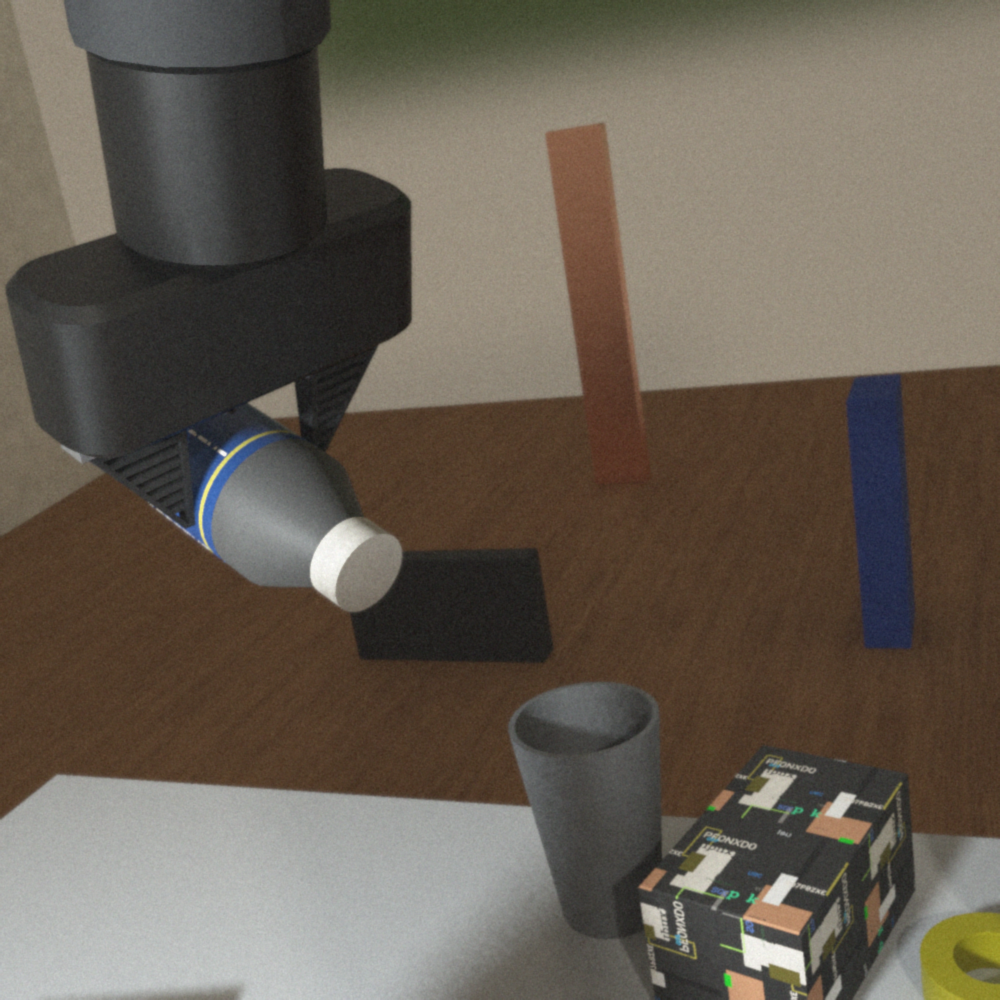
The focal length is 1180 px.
viewer distance to the bottle at column 285, row 511 (m) = 0.400
distance from the box at column 782, row 883 to the cup at column 594, row 798 (m) = 0.092
point column 269, row 263-the box at column 782, row 883 closer to camera = point column 269, row 263
which nearer the cup at column 594, row 798 vs point column 1, row 290 = cup at column 594, row 798
point column 236, row 525/point column 891, row 924 closer to camera = point column 236, row 525
